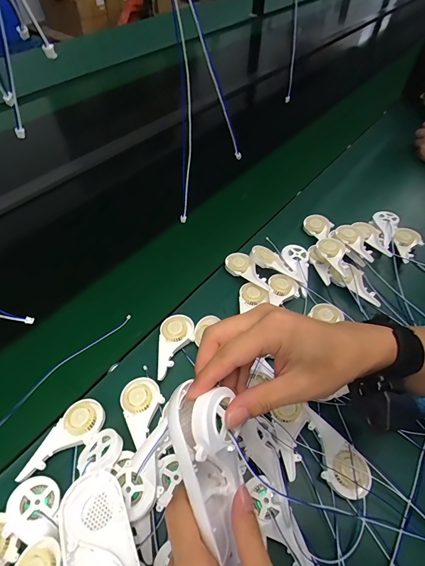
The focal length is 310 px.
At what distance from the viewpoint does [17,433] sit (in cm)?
50.6

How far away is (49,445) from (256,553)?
9.28 inches

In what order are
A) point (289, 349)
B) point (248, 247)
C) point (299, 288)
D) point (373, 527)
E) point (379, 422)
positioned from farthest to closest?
point (248, 247)
point (299, 288)
point (373, 527)
point (379, 422)
point (289, 349)

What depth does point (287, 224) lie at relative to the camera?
564mm

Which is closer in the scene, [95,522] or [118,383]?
[95,522]

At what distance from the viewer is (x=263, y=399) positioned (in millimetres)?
219

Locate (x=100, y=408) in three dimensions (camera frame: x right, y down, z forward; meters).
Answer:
(-0.127, 0.143, 0.356)

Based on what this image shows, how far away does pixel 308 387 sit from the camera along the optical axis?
0.223 meters

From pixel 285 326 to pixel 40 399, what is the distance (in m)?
0.535

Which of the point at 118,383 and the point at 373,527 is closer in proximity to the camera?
the point at 373,527

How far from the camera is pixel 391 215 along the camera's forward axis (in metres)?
0.555

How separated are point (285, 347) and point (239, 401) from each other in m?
0.050

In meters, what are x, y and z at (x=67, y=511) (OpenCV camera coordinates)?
(-0.123, 0.193, 0.264)

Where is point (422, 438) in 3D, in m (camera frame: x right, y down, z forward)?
(0.234, 0.173, 0.348)

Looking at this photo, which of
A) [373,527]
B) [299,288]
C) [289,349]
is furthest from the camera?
[299,288]

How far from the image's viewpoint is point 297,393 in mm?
223

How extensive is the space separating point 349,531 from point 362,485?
4.3cm

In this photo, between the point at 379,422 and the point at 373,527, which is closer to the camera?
the point at 379,422

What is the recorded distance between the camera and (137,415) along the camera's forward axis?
349 mm

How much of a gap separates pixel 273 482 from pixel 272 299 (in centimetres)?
22.8

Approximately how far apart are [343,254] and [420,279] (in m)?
0.126

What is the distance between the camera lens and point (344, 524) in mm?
304

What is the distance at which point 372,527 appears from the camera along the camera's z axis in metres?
0.301
